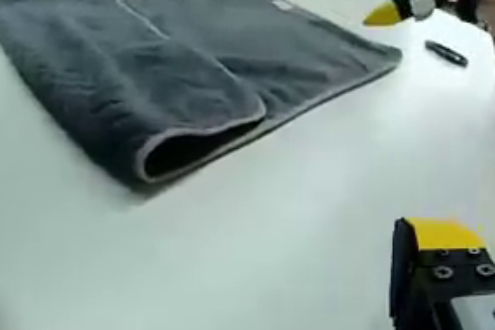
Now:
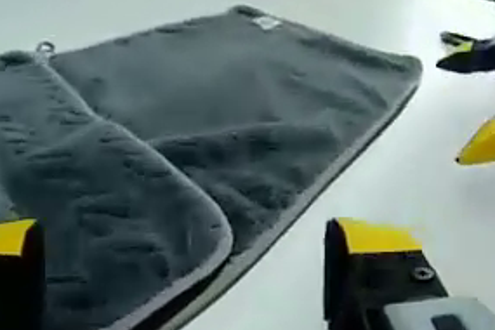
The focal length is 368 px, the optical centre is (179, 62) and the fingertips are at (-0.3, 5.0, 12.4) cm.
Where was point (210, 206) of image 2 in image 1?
[250, 91]
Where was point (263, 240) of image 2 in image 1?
[281, 116]
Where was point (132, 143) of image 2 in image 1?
[198, 52]
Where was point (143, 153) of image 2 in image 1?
[206, 57]
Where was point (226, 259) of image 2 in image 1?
[263, 117]
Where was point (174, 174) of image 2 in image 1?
[227, 72]
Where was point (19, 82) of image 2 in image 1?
[100, 8]
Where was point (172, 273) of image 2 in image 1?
[233, 115]
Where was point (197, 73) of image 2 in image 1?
[230, 26]
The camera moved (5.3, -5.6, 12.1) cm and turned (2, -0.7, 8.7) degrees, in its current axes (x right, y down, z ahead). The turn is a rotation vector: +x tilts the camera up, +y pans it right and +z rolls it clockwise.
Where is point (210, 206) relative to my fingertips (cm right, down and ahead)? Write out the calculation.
Match in image 1: (250, 91)
Lens distortion: too large to triangulate
Estimated depth ≈ 19.9 cm
Right of the camera ≈ 1.8 cm
Down from the camera ≈ 8.2 cm
From the fingertips = (right, down, depth) - fingertips = (1.8, 8.2, 19.9) - (-0.3, 5.0, 12.4) = (2.1, 3.2, 7.5) cm
Between the fingers? no
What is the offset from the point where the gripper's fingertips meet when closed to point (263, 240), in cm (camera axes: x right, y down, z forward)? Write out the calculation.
Match in image 1: (281, 116)
Lens distortion: too large to triangulate
Estimated depth ≈ 17.7 cm
Right of the camera ≈ 4.5 cm
Down from the camera ≈ 9.5 cm
From the fingertips = (right, down, depth) - fingertips = (4.5, 9.5, 17.7) - (-0.3, 5.0, 12.4) = (4.8, 4.5, 5.3) cm
Between the fingers? no
